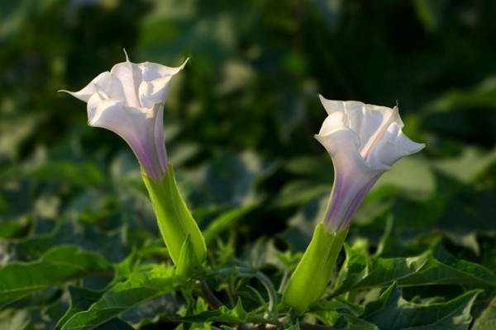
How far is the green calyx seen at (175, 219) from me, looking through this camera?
Approx. 43.6 centimeters.
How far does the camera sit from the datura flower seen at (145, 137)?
Approx. 42.1 centimeters.
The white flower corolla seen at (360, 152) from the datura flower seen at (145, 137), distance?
Approx. 8.0 centimeters.
